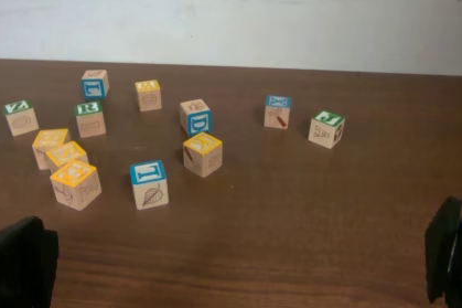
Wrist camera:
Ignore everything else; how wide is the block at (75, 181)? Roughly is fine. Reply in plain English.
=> That'd be about 5 centimeters.
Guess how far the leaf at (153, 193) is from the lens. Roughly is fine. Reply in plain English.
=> About 33 centimeters.
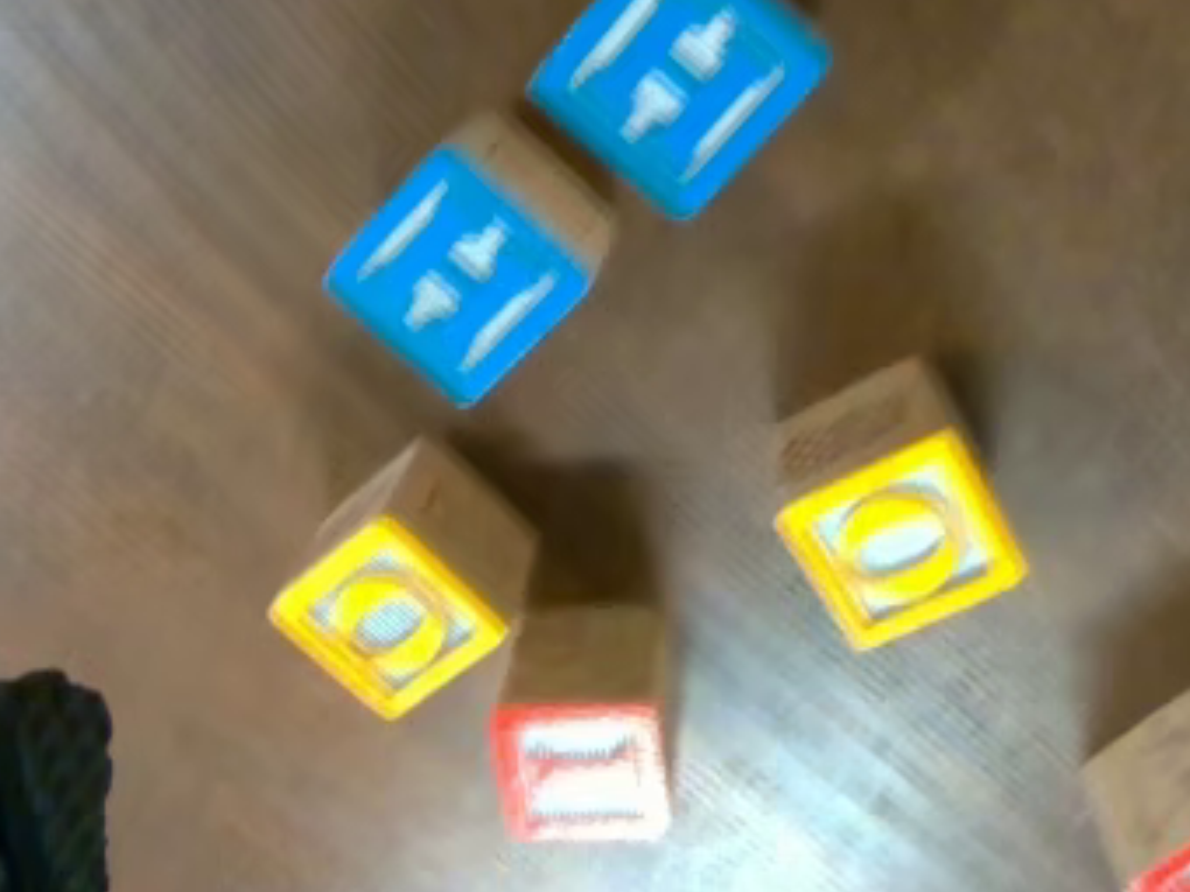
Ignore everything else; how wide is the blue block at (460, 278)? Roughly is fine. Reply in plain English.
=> That'd be about 3 centimeters.
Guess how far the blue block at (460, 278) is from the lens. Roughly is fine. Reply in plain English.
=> About 17 centimeters.
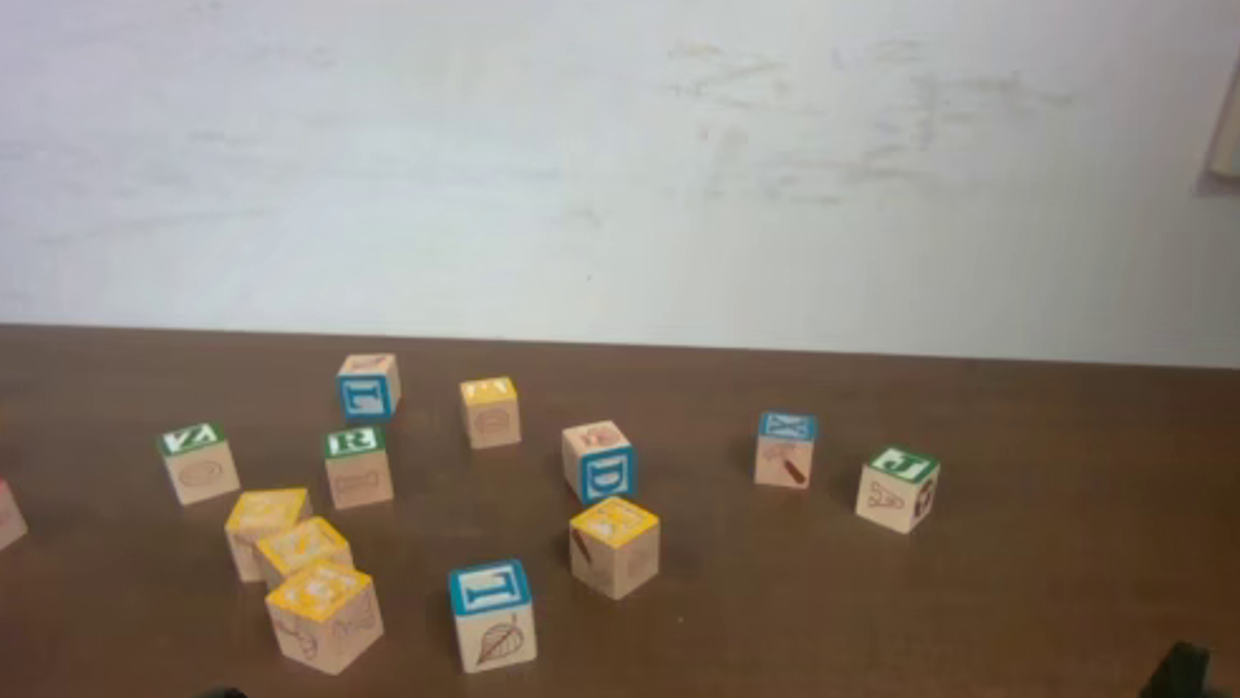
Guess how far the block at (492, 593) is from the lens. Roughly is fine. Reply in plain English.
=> About 33 centimeters.
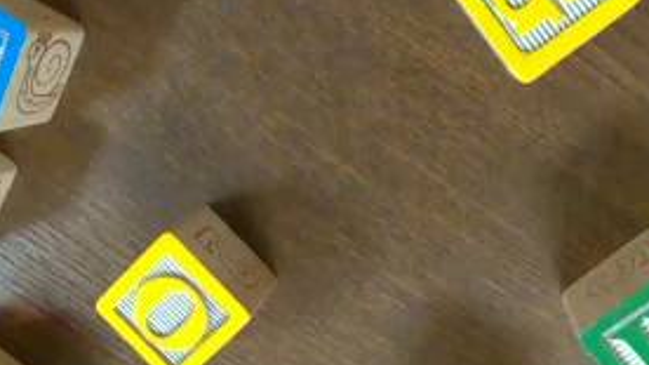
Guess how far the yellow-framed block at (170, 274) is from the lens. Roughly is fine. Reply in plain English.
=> About 19 centimeters.
